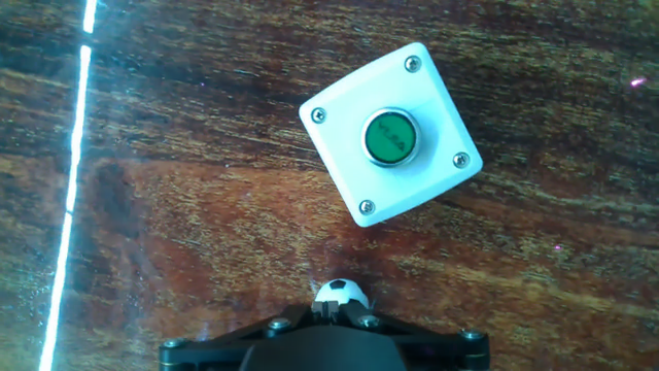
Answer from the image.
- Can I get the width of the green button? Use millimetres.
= 24
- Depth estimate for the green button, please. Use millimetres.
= 218
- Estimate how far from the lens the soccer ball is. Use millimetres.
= 287
